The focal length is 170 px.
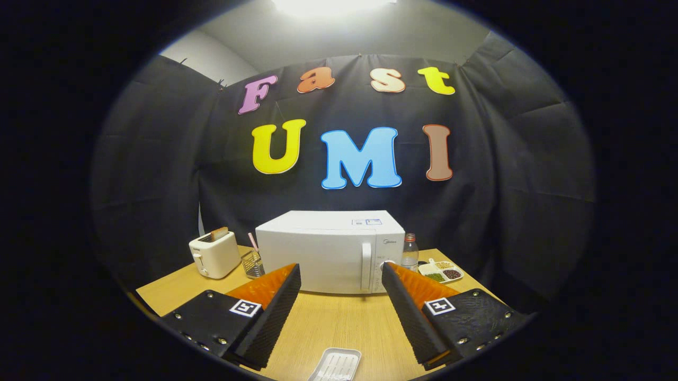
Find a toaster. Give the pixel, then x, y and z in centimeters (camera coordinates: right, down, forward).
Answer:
(214, 254), at (-44.8, 22.7, 44.4)

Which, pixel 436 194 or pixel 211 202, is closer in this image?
pixel 436 194

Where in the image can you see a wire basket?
(253,264)

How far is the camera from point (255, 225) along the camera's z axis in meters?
0.818

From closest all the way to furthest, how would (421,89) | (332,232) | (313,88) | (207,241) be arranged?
(332,232) < (207,241) < (421,89) < (313,88)

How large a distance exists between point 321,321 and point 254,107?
119.2 cm

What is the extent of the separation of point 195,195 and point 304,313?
1003 millimetres

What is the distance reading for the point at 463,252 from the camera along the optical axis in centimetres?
67.3

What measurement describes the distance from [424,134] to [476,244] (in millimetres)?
671

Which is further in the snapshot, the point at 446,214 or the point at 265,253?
the point at 446,214

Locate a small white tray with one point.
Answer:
[336,365]

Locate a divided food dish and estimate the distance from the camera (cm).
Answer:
[440, 271], 49.8 cm

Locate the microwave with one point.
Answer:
(331, 256)

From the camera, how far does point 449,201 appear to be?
68.3 cm

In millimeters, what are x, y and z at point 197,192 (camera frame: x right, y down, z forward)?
(-932, -33, 811)

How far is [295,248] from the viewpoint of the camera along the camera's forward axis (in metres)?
0.415

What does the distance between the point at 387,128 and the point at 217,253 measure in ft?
2.971

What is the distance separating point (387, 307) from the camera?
0.368m

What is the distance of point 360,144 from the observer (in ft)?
2.413

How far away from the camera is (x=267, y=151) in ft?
2.609

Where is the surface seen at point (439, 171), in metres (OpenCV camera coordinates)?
(0.425, -0.131, 0.680)

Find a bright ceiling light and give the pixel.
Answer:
[328,7]

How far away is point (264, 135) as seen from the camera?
795mm
